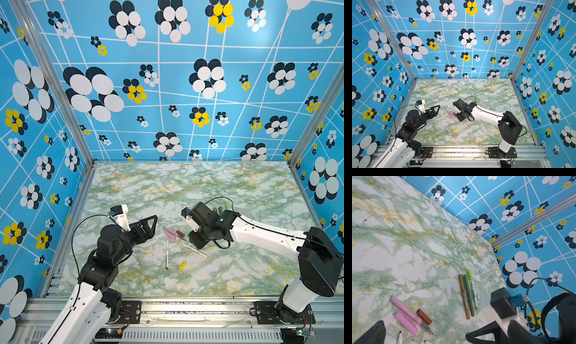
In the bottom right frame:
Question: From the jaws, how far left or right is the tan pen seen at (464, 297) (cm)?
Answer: right by 6.5 cm

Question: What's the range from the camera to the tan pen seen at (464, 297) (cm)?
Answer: 43.3 cm

